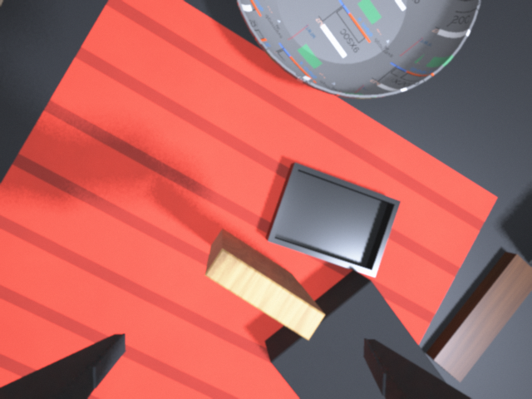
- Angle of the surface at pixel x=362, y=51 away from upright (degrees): 90°
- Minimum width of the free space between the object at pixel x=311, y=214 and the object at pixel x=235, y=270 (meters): 0.011 m
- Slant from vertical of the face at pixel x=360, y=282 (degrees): 0°
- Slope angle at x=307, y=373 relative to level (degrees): 0°
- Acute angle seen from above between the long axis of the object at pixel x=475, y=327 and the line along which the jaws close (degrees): 50°
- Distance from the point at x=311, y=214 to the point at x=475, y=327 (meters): 0.169 m
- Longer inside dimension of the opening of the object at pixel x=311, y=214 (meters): 0.081 m
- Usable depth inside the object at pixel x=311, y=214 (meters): 0.012 m
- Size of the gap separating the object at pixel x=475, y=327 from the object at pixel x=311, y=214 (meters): 0.088 m
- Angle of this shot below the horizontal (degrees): 83°
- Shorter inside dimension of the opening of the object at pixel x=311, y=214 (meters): 0.055 m
